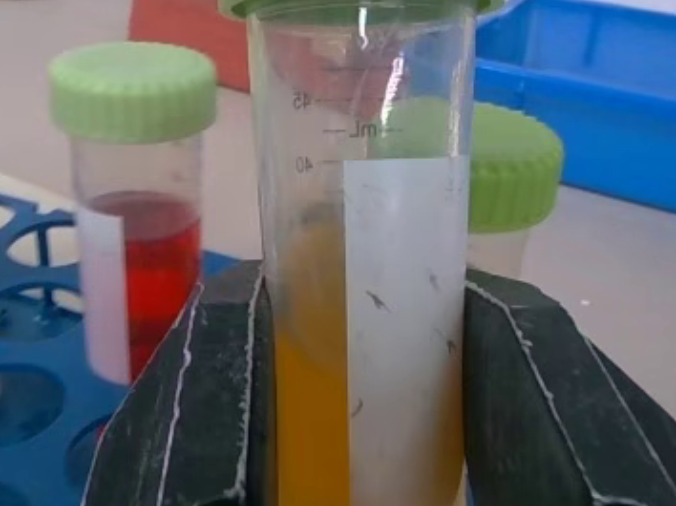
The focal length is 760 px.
### What's the grasp width for the green cap @ x=126, y=90? (Unit: cm)
Just about 3.4 centimeters.

